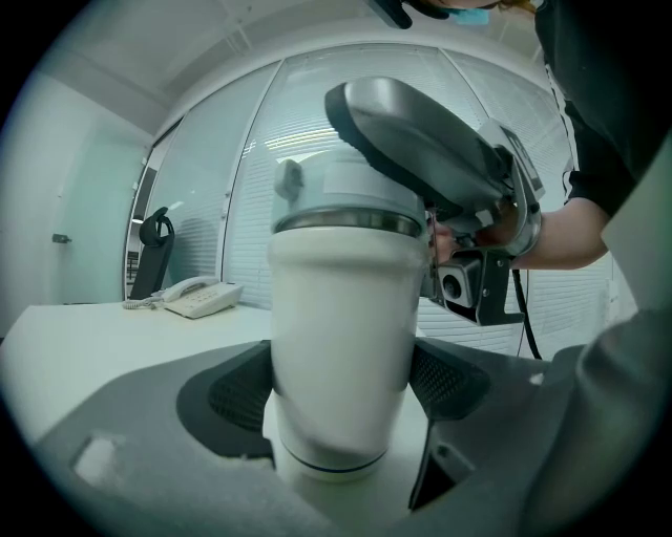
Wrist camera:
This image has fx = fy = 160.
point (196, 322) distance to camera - 27 centimetres
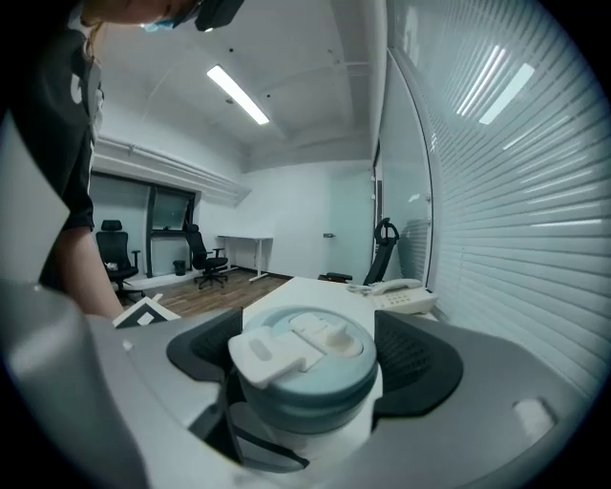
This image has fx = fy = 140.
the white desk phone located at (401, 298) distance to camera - 41 centimetres
